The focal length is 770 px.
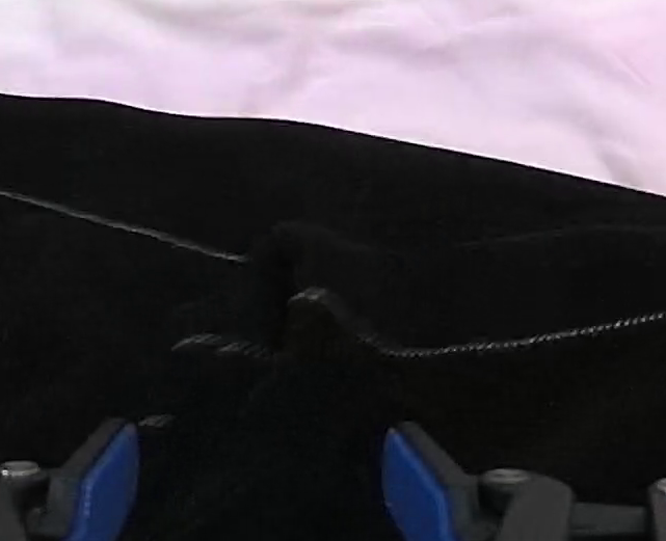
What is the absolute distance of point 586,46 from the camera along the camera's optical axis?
33.6 centimetres

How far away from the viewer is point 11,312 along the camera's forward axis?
0.274m

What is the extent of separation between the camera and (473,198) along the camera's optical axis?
0.913 ft

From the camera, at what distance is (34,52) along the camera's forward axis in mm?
392

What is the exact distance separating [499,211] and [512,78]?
9.2cm

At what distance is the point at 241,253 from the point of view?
0.276m

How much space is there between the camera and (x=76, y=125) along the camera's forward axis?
311 millimetres

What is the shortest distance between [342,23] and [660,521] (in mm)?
322

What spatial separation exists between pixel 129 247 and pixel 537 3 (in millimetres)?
224

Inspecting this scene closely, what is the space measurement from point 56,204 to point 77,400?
0.098 meters

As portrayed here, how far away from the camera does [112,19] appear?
394mm

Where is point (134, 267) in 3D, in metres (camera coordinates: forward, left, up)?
(0.279, 0.073, 0.001)

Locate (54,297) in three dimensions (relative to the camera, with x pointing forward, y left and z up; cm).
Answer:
(27.5, 10.3, -1.0)

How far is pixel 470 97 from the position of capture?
1.088ft

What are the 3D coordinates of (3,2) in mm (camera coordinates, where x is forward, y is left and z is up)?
(422, 199, 164)

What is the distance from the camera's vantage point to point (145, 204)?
293 mm
